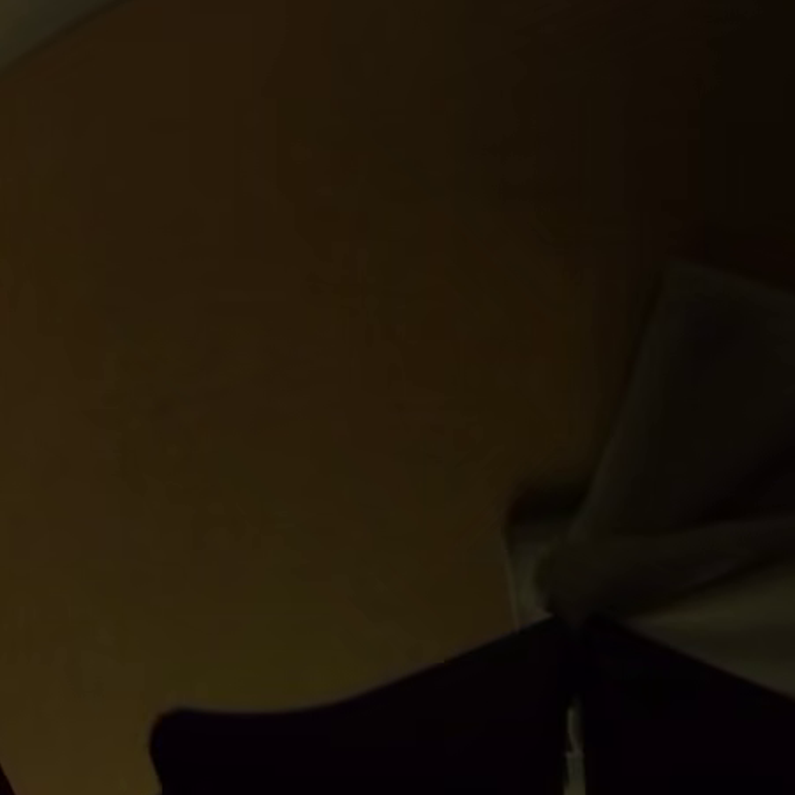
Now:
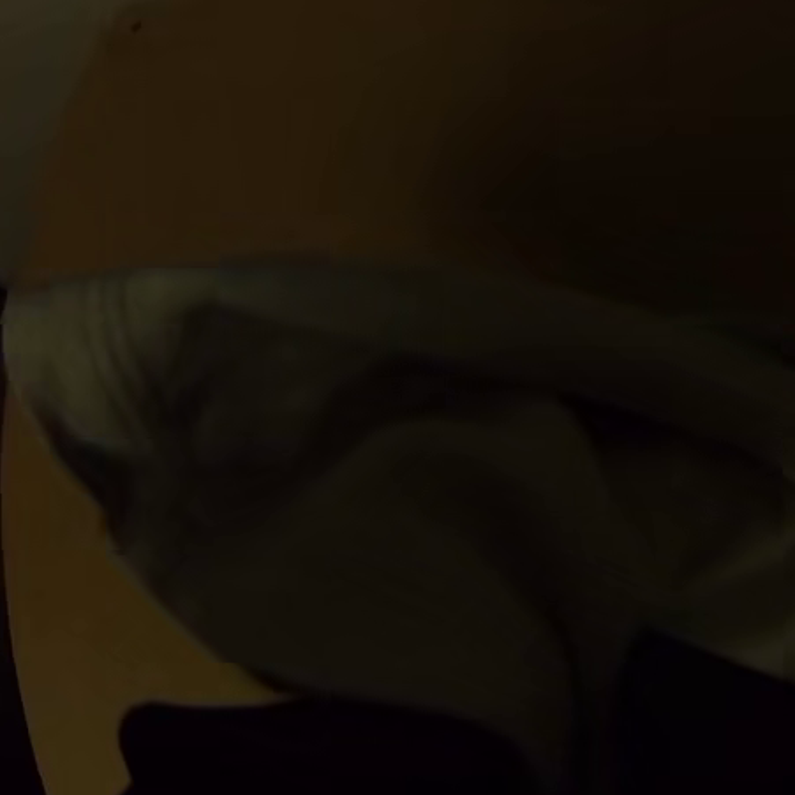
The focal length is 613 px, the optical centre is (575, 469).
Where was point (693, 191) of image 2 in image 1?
[498, 226]
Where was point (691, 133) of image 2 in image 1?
[500, 139]
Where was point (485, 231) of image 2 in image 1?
[258, 331]
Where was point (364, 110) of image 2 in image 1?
[141, 193]
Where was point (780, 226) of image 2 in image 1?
[620, 254]
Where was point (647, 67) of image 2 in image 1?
[448, 55]
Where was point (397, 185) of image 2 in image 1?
[174, 286]
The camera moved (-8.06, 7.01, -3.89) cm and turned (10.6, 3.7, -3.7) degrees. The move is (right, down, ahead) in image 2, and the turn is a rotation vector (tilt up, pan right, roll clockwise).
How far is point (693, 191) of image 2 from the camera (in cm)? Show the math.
In image 1: (498, 226)
Lens distortion: too large to triangulate
Depth: about 22.8 cm
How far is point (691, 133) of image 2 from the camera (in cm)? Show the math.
In image 1: (500, 139)
Lens distortion: too large to triangulate
Depth: about 23.1 cm
